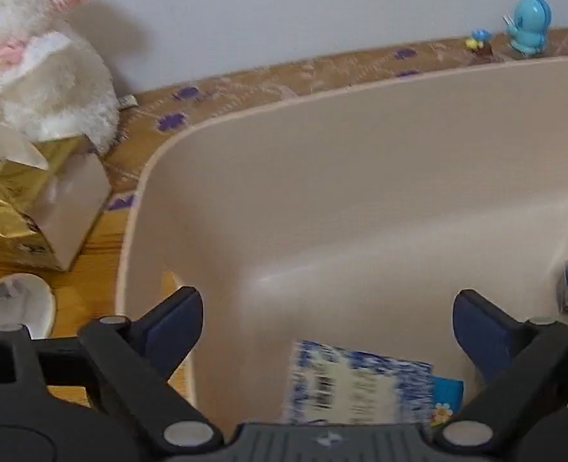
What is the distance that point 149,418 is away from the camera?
0.224 ft

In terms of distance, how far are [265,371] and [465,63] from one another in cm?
39.0

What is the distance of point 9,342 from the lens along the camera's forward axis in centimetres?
8.8

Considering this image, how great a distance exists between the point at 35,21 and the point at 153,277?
30.7 centimetres

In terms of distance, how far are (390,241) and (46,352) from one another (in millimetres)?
250

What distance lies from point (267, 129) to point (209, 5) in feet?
0.979

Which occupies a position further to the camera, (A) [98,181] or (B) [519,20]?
(B) [519,20]

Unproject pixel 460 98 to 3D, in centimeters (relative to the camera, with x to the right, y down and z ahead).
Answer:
(9.8, -7.3, 24.6)

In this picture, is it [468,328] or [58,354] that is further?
[468,328]

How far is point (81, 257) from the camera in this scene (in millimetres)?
357

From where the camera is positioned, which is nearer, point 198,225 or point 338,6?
point 198,225

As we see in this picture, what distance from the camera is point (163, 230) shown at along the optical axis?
22.1 centimetres

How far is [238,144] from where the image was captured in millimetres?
246

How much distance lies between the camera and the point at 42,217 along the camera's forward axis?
0.318 m

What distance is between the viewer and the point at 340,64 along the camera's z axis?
501mm

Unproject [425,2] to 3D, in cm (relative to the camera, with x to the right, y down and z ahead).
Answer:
(16.1, -26.2, 48.7)

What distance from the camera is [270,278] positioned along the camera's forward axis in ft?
1.010

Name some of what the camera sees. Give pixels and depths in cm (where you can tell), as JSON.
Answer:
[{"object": "blue-and-white tissue pack", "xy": [358, 384]}, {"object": "white plush rabbit", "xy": [30, 46], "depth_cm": 35.6}, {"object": "gold tissue box", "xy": [17, 206], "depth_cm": 30.7}, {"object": "beige plastic bin", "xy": [393, 123], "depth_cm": 25.2}]
